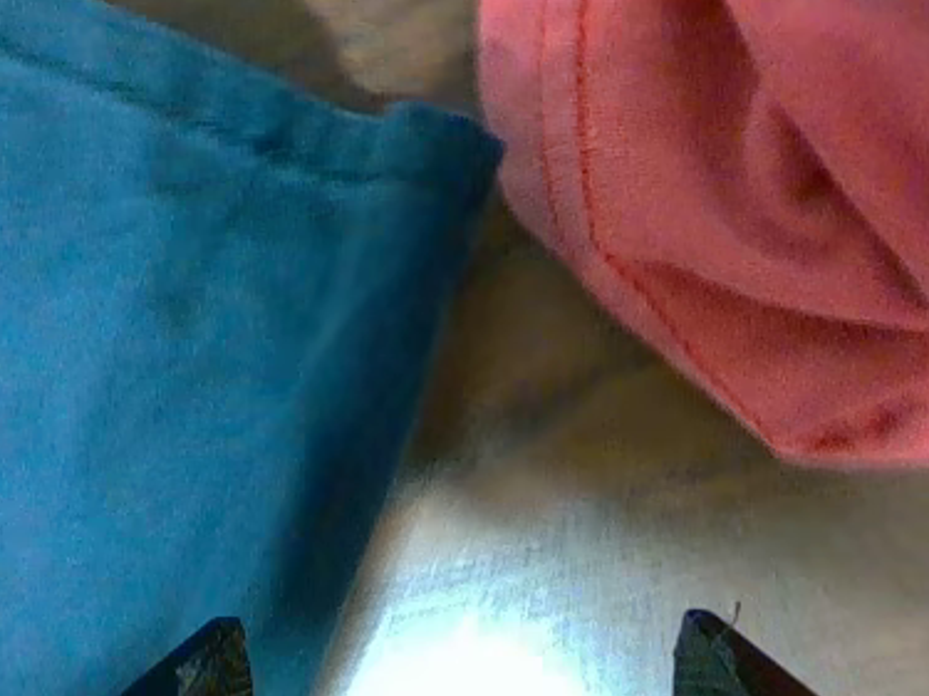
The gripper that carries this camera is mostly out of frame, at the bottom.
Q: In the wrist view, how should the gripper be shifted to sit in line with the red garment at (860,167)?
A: Right: 47 millimetres and up: 56 millimetres
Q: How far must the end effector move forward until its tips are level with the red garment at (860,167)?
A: Approximately 24 millimetres
